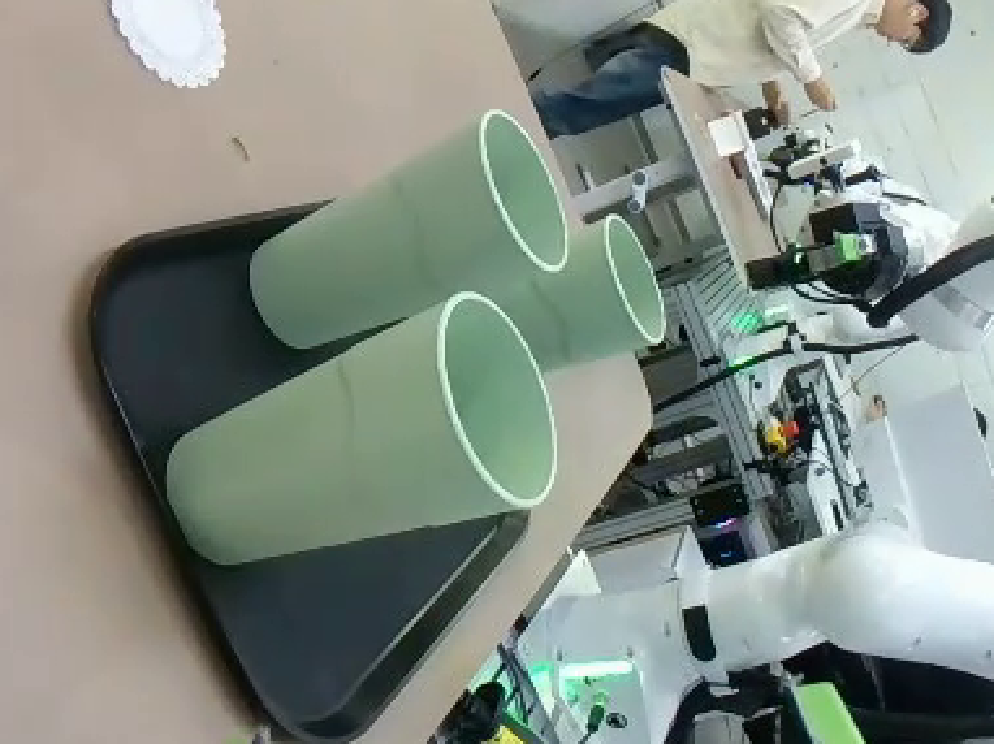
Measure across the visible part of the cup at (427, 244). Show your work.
True size ≈ 16.6 cm
Opposite edges: (274, 333), (549, 175)
Size in pixels = √((549 - 274)² + (333 - 175)²) = 317 px
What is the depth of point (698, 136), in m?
2.12
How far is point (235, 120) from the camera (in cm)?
48.9
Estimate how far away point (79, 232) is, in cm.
37.1
